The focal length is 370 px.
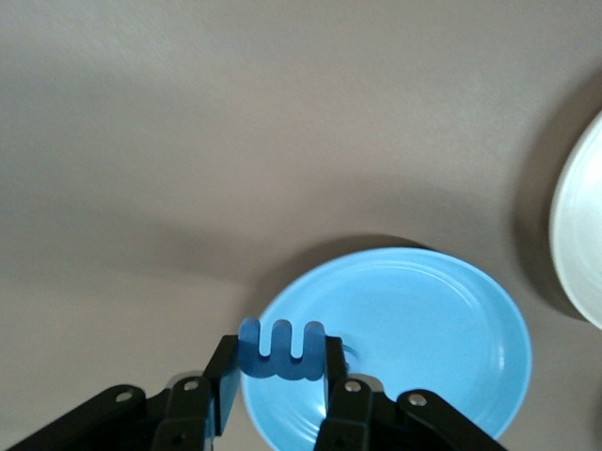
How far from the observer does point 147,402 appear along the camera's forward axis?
113 mm

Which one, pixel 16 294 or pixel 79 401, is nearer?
pixel 16 294

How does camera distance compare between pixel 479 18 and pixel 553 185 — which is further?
pixel 553 185

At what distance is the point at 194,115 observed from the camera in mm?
221

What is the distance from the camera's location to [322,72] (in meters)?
0.215

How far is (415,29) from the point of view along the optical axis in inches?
8.22

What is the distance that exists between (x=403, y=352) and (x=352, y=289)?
0.066 meters

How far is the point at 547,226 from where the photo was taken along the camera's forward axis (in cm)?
24.5

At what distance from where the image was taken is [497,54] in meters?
0.213

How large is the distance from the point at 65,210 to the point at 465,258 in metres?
0.271

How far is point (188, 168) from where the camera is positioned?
0.231m

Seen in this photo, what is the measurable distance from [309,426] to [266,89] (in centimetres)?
24.7

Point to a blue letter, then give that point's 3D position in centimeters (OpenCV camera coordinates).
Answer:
(282, 349), at (-0.9, 4.9, 14.8)

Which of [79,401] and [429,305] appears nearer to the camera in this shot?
[429,305]

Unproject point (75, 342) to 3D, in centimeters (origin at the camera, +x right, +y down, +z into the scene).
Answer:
(-16.9, 8.4, 26.7)

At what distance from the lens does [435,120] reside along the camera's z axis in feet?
0.734

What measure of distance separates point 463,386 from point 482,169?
0.537 feet

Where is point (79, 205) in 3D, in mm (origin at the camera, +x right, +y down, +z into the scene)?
(-147, -16, 237)
